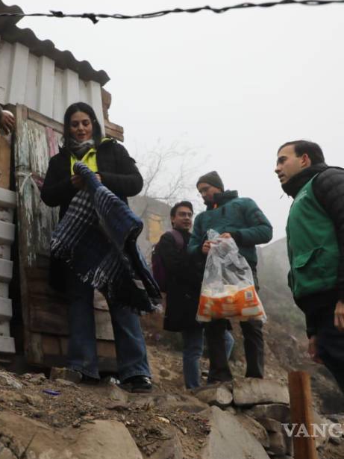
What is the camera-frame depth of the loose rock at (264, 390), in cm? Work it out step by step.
Edge pixels: (232, 393), (288, 390)
Physical span across the line of sight ≈ 37.4 cm
Span in pixels = √((288 − 232)² + (393 − 390)²) = 56 px
Focal length ≈ 440 px
Depth = focal length × physical span / span in pixels = 440 × 37.4 / 56 = 293.9 cm
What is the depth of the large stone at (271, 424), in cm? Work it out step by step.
Edge pixels: (255, 419), (282, 424)
Physical span across the line of sight ≈ 17.9 cm
Span in pixels = √((282 − 255)² + (424 − 419)²) = 27 px
Depth = focal length × physical span / span in pixels = 440 × 17.9 / 27 = 291.7 cm
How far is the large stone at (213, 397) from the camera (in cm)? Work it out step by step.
Edge pixels: (194, 396), (232, 396)
Physical span across the line of sight ≈ 24.1 cm
Span in pixels = 232 − 194 = 38 px
Depth = focal length × physical span / span in pixels = 440 × 24.1 / 38 = 279.1 cm
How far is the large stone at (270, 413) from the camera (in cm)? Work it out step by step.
Edge pixels: (246, 411), (289, 414)
Physical span across the line of sight ≈ 29.2 cm
Span in pixels = √((289 − 246)² + (414 − 411)²) = 43 px
Depth = focal length × physical span / span in pixels = 440 × 29.2 / 43 = 298.8 cm
